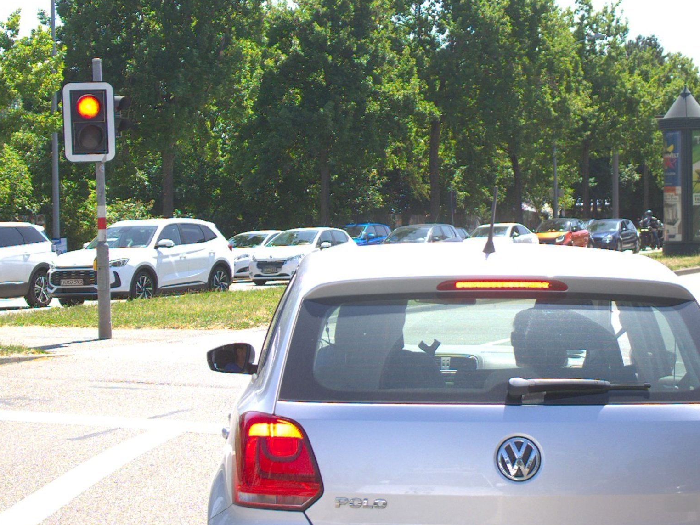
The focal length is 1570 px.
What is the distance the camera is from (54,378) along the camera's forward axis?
15.5 metres

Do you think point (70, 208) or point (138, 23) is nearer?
point (70, 208)

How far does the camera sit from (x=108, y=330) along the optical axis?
22201mm

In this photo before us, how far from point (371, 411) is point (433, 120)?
52736 millimetres

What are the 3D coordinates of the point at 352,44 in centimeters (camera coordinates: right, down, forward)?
(10, -734, 5346)

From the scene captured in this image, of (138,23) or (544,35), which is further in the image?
(544,35)

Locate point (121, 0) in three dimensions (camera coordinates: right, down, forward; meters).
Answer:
(-6.34, -7.24, 43.60)

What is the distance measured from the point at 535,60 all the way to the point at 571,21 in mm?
8880

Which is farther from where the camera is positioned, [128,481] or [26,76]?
[26,76]

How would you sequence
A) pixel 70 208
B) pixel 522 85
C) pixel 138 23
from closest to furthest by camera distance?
pixel 70 208
pixel 138 23
pixel 522 85

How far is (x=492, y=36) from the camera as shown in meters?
59.8

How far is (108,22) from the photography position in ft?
144

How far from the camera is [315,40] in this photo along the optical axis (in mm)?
53922

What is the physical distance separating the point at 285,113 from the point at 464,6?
11.0m

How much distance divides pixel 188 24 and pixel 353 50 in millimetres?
10487

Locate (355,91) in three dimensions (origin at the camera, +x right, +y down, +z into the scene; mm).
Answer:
(196, -5925, 54783)

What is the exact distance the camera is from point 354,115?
54712 mm

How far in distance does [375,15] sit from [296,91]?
4.14 m

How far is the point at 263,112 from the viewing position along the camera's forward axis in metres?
48.4

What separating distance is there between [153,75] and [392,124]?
15204 mm

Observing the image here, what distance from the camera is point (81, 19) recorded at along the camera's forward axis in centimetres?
4303

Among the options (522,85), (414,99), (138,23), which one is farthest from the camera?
(522,85)

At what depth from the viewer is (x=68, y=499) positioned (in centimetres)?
875
